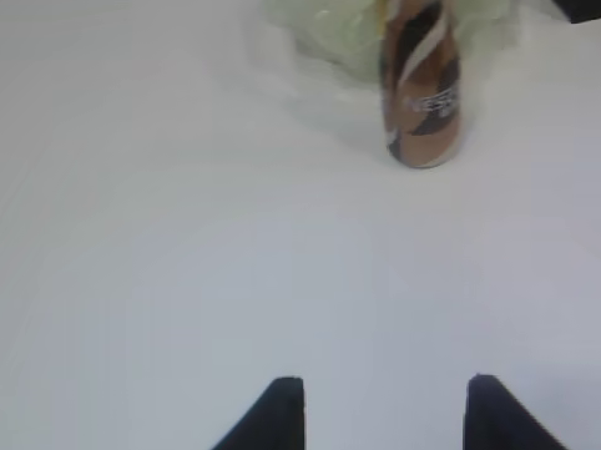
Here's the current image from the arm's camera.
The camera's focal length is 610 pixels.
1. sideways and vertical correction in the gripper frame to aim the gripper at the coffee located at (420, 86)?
The gripper should go 2.8cm to the right and 3.3cm up.
